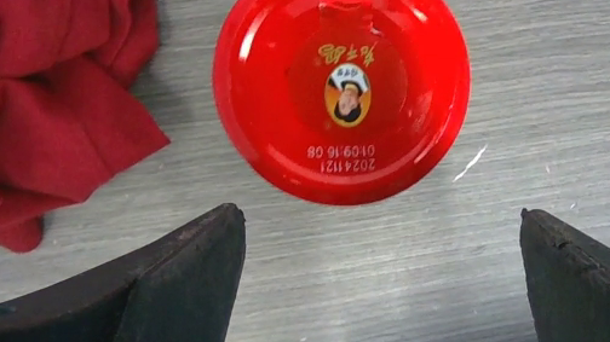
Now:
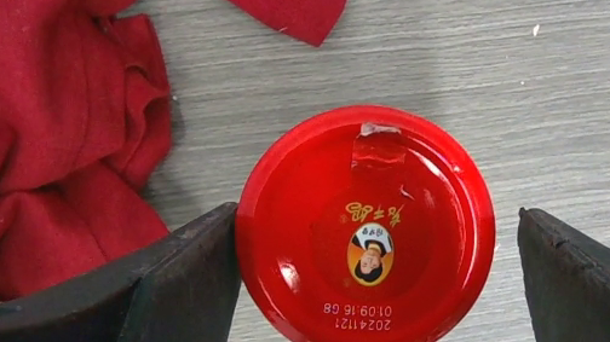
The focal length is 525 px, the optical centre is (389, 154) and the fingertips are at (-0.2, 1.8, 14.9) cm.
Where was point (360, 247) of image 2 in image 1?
[336, 88]
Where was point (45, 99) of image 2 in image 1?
out of view
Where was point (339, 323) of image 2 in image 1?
[324, 166]
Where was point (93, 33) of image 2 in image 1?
out of view
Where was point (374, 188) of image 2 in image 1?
[345, 29]
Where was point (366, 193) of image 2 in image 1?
[337, 35]
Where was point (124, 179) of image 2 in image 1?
[111, 75]
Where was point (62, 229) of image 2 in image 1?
[50, 118]
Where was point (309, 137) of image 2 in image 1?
out of view
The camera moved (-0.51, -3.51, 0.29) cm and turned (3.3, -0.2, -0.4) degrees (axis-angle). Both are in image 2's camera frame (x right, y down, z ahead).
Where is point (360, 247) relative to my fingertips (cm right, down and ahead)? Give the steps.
Match in image 1: (336, 88)
Lens distortion: small
With the camera's turn undone = (336, 88) rotated by (-3.3, 0.2, 0.4) degrees = (338, 118)
Disparity in y = 118 - 247 = -129 px
Pixels from centre = 118 - 154 = -36 px
Depth = (focal length * move down - pixels from centre * move ahead) / disparity = (525 * (-3.51) - (-36) * 0.29) / (-129) = (-1842.75 - (-10.44)) / (-129) = -1832.31 / (-129) = 14.2 cm
Right of the camera = (x - centre x) * depth / focal length = (360 - 389) * 14.2 / 525 = -0.8 cm
Down from the camera = (y - centre y) * depth / focal length = (247 - 154) * 14.2 / 525 = 2.5 cm
From the fingertips = (right, down, depth) - fingertips = (-0.8, 2.5, 14.2) - (-0.2, 1.8, 14.9) = (-0.6, 0.7, -0.7) cm
Would the fingertips close on that exact spot? yes
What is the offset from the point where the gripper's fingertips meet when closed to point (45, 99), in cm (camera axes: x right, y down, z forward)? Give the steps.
Match in image 1: out of view, so can't triangulate
Estimated depth ≈ 19.9 cm
Right of the camera ≈ -13.2 cm
Down from the camera ≈ -2.1 cm
From the fingertips = (right, down, depth) - fingertips = (-13.2, -2.1, 19.9) - (-0.2, 1.8, 14.9) = (-13.0, -3.9, 5.0) cm
Would the fingertips close on that exact spot? no
